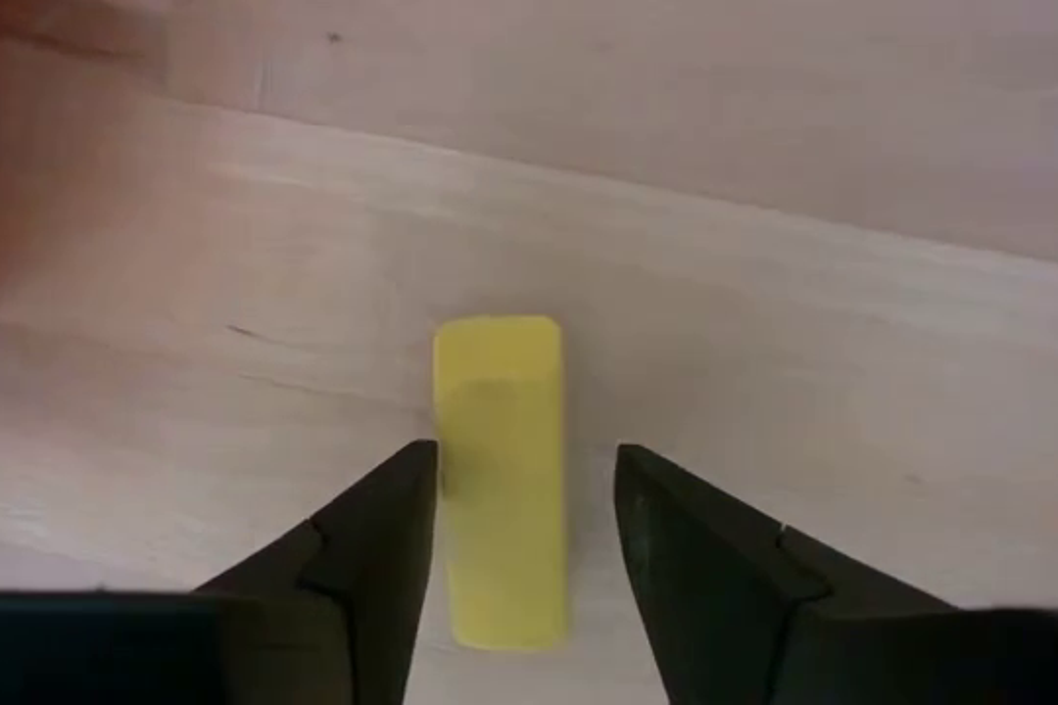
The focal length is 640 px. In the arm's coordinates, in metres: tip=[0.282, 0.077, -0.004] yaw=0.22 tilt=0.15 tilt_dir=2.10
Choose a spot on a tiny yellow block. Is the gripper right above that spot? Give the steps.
Tiny yellow block: pixel (502, 514)
Where the gripper would land: (523, 469)
Gap right in the picture: about -0.003 m
Gap up in the picture: about -0.006 m
Picture right, in the arm's axes = (cos(yaw), sin(yaw)) = (cos(0.22), sin(0.22)) = (0.976, 0.218)
Picture up, in the arm's axes = (-sin(yaw), cos(yaw)) = (-0.218, 0.976)
Move = gap right * picture right + gap up * picture up = -0.003 * (0.976, 0.218) + (-0.006) * (-0.218, 0.976) = (-0.002, -0.007) m
Goal = tip + move = (0.282, 0.077) + (-0.002, -0.007) = (0.280, 0.070) m
Distance to move = sqrt((-0.002)^2 + (-0.007)^2) = 0.007 m
Lined up (within 0.02 m)? 0.007 < 0.02, so yes
